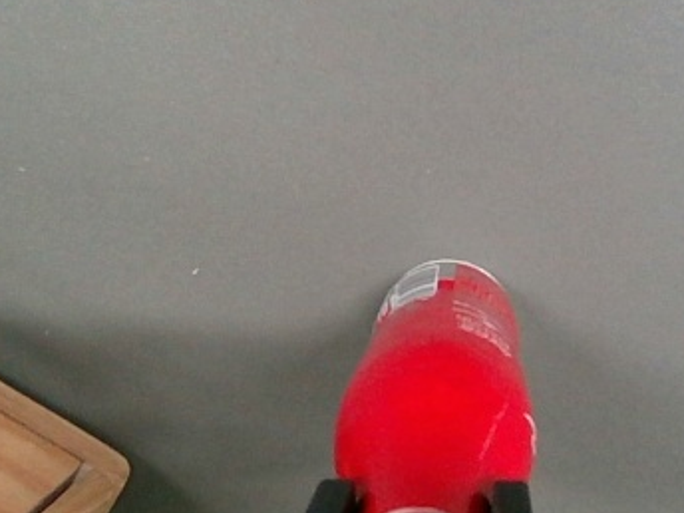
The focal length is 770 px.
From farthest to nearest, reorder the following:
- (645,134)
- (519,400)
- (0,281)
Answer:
(0,281) > (645,134) > (519,400)

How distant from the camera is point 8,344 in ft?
1.077

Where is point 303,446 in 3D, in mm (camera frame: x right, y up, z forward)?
(-15, -78, 320)

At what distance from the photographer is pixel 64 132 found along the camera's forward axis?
0.307m

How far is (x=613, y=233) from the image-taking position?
28.4 centimetres

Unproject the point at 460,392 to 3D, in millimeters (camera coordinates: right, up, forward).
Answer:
(28, -32, 177)

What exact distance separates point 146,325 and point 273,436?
0.068 metres

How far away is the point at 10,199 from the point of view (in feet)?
1.036

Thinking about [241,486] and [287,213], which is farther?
[241,486]

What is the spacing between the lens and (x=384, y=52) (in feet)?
0.931

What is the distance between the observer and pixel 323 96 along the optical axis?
290 millimetres

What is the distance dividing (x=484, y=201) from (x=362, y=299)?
6.1 cm

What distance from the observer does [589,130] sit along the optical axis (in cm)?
27.8

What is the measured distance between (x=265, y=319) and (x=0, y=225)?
108 millimetres

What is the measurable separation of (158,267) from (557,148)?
16.1 cm

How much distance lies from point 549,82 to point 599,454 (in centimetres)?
15.2

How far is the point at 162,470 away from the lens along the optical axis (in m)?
0.331

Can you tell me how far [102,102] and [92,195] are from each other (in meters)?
0.036

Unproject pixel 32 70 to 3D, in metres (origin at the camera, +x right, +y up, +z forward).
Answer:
(-0.113, 0.069, 0.304)

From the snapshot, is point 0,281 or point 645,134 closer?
point 645,134

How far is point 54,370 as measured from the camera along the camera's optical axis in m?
0.328

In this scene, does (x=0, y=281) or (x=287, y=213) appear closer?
(x=287, y=213)

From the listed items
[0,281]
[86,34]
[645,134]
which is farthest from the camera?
[0,281]
